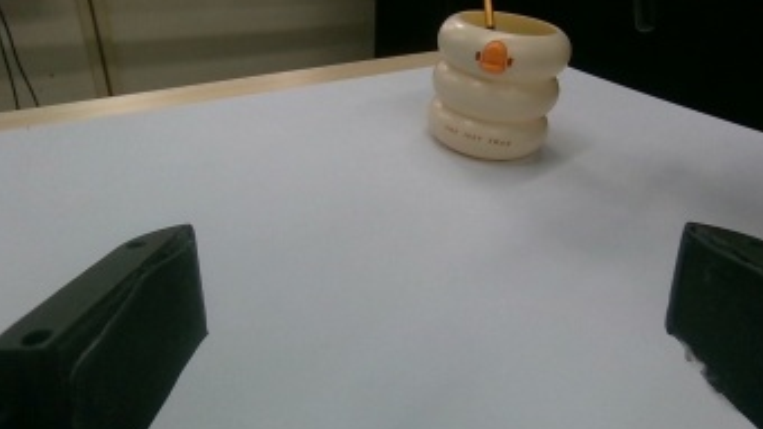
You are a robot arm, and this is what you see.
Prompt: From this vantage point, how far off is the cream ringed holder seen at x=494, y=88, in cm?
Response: The depth is 35.6 cm.

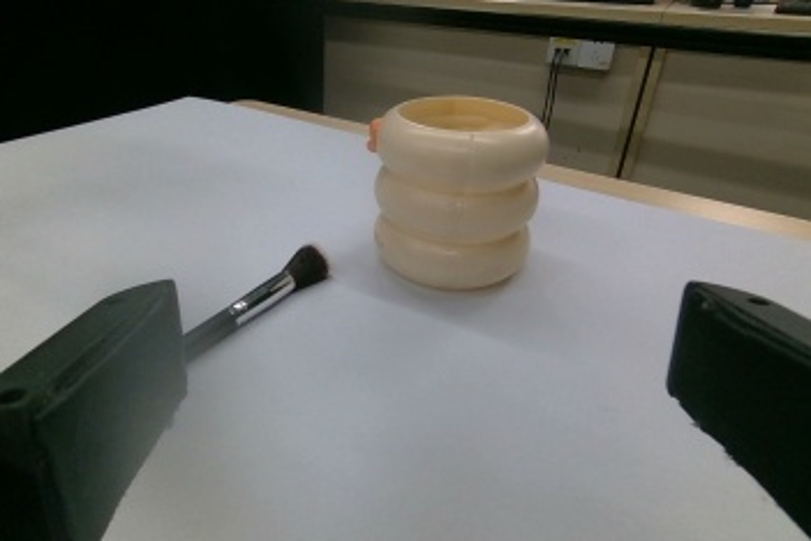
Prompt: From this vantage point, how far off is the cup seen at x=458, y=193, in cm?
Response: The depth is 27.6 cm.

